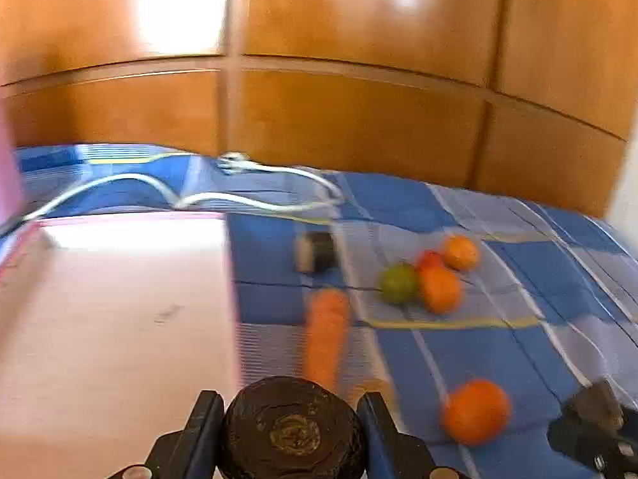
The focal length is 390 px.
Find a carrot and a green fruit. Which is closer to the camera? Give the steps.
Carrot: pixel (328, 336), depth ≈ 24.2 cm
Green fruit: pixel (398, 285), depth ≈ 29.9 cm
Depths: 24.2 < 29.9
Closer to the camera: carrot
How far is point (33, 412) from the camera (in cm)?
18.7
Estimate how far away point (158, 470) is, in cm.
7.8
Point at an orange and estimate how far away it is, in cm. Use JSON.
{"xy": [475, 409], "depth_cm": 18.8}
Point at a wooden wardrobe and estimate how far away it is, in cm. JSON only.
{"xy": [293, 14], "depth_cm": 40.9}
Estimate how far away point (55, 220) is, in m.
0.325
